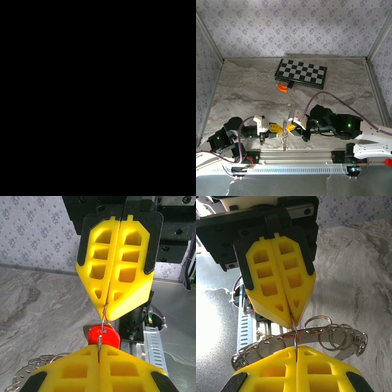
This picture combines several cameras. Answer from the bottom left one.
Depth to the red key seen at (104, 336), please.
About 9.8 cm

Depth to the surface at (156, 290), please.
About 69.6 cm

Depth to the surface at (173, 270), please.
About 74.9 cm

Depth to the surface at (61, 239), please.
About 75.7 cm

Depth to the surface at (178, 339), please.
About 47.2 cm

Depth to the surface at (154, 373), please.
About 6.2 cm

Find the distance between the surface at (138, 363) and the camera.
About 7.0 cm

